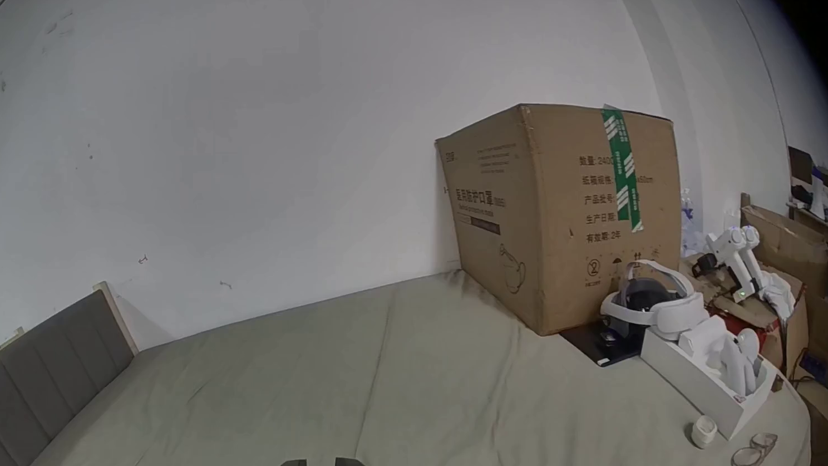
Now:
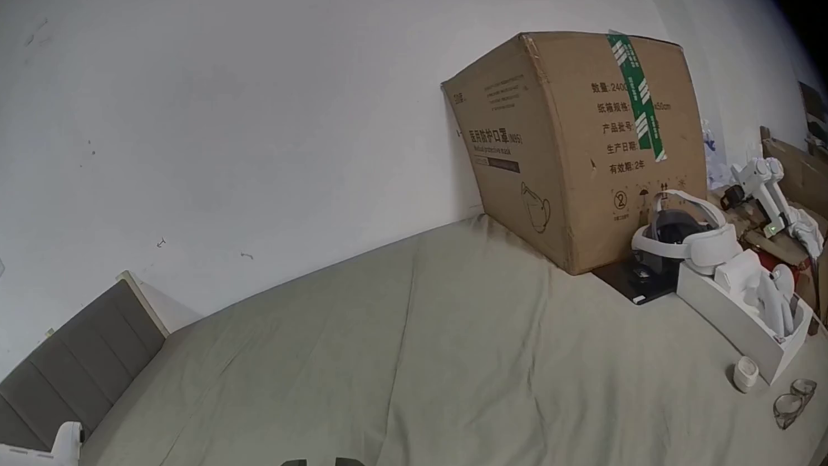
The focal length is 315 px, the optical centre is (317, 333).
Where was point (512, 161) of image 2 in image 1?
[493, 222]
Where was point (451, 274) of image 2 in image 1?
[424, 326]
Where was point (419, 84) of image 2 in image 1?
[415, 138]
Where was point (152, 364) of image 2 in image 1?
[118, 380]
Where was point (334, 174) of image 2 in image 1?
[322, 216]
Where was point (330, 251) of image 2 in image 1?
[308, 291]
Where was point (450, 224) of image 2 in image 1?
[427, 277]
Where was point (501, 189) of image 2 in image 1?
[480, 248]
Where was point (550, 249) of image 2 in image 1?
[521, 309]
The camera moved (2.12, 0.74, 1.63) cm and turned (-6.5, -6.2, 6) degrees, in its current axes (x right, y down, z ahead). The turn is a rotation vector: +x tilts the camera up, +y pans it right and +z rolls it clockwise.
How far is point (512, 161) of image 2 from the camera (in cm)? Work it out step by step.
In image 1: (493, 222)
Lens distortion: too large to triangulate
Estimated depth ≈ 62.4 cm
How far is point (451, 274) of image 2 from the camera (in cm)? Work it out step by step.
In image 1: (424, 326)
Lens distortion: too large to triangulate
Estimated depth ≈ 74.6 cm
